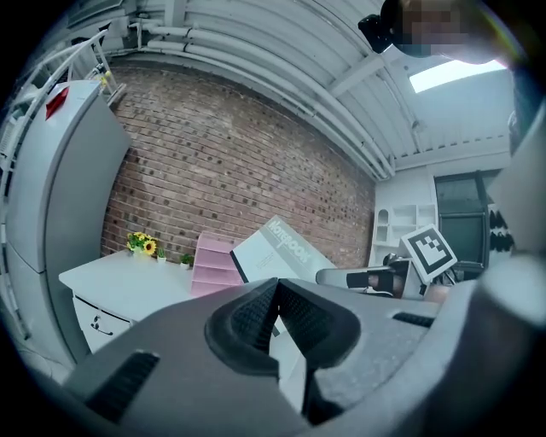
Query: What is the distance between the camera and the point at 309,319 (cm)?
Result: Approximately 6.9 cm
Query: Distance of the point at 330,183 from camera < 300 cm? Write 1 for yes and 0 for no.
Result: 1
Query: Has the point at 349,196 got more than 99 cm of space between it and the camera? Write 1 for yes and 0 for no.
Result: 1
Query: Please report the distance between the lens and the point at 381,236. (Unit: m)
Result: Approximately 1.713 m
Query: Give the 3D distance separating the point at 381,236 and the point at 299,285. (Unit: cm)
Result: Approximately 237.2 cm
